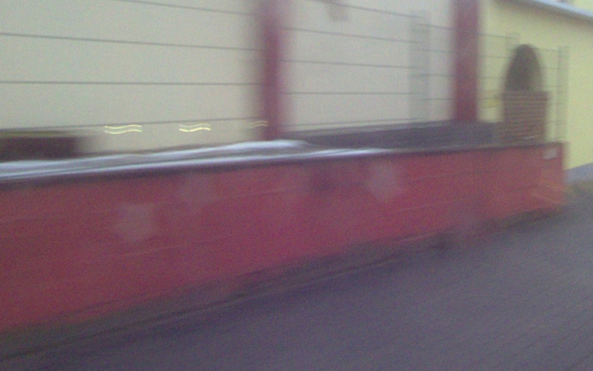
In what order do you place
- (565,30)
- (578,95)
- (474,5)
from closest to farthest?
(474,5)
(565,30)
(578,95)

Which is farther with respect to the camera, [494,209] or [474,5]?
[474,5]

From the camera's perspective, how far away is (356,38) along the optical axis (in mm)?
7343

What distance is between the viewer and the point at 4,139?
14.2 feet

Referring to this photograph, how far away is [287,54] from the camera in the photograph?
6264 mm

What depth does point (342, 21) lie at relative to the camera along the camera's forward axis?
715cm

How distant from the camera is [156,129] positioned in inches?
222

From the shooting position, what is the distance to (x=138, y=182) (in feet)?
11.5

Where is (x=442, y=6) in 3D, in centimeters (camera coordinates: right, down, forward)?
(237, -280, 858)

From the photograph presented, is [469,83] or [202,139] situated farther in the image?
[469,83]

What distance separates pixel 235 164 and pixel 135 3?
7.67ft

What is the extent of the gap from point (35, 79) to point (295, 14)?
3.13 m

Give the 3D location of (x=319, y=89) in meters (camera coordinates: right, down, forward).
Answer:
(0.30, -1.20, 7.03)

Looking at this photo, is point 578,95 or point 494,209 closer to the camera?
point 494,209

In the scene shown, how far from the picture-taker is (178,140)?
5769 mm

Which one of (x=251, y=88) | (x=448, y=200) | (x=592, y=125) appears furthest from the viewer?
(x=592, y=125)

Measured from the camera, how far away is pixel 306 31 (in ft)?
22.1

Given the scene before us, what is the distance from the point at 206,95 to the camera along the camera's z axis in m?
5.97

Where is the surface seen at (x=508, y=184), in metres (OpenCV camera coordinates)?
(2.68, -0.01, 6.83)

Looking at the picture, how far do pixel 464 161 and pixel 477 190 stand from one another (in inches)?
17.5

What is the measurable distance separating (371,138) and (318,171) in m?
2.30

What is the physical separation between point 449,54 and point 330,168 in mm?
5179

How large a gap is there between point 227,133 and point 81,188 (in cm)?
300
